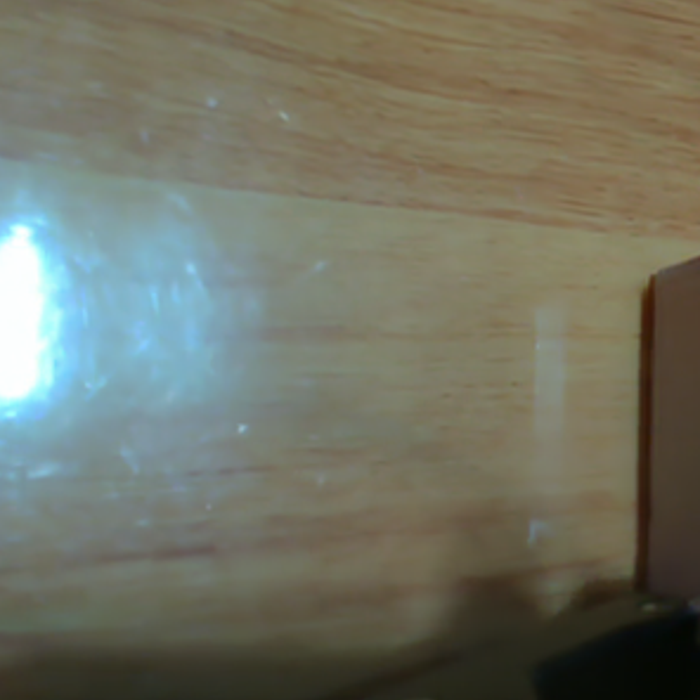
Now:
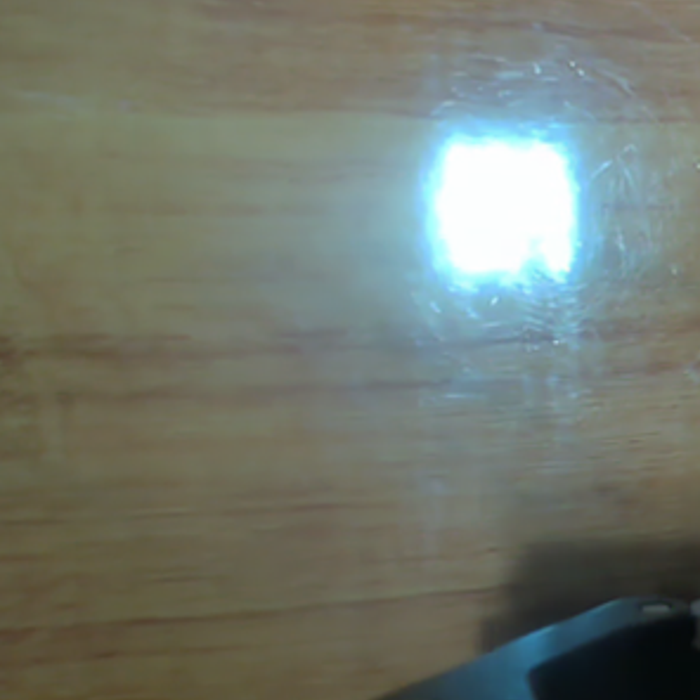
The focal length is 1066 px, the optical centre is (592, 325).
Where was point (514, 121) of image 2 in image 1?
[168, 181]
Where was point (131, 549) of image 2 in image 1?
out of view
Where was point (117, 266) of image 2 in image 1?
out of view
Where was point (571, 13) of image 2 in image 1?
[274, 25]
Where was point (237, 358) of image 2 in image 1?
out of view
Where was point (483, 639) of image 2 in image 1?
out of view
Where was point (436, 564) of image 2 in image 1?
out of view
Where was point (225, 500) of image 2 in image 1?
out of view
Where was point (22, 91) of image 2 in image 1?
out of view
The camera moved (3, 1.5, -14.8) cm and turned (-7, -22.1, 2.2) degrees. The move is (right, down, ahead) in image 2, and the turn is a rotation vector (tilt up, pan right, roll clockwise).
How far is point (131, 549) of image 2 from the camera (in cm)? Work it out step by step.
Same point in image 1: out of view, so can't triangulate
Depth by eye ≈ 39.6 cm
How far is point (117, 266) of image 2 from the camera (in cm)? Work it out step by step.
Same point in image 1: out of view, so can't triangulate
Depth by eye ≈ 39.8 cm
